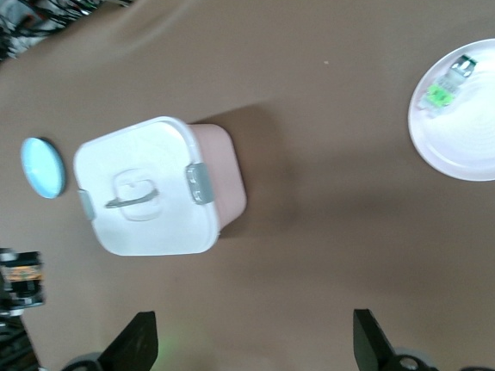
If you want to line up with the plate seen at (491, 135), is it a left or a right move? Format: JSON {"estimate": "right"}
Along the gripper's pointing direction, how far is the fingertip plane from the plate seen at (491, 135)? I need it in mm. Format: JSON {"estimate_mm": 302}
